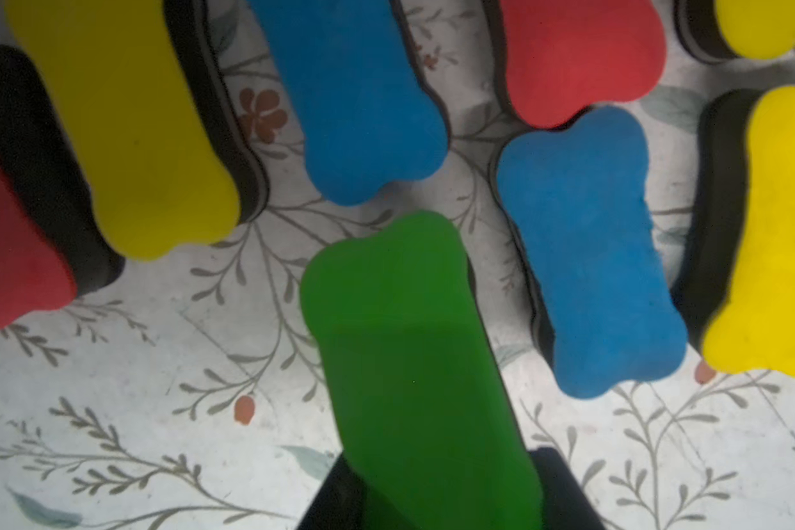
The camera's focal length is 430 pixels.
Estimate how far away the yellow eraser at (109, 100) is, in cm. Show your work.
Actual size ≈ 3.3 cm
Opposite edges: (59, 119), (184, 73)
Size in the image = √((184 − 59)² + (119 − 73)²) = 133 px
Distance from the camera = focal length × actual size / size in the image = 430 × 3.3 / 133 = 10.7 cm
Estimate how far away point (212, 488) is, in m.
0.152
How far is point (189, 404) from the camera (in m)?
0.144
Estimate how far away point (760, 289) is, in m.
0.108
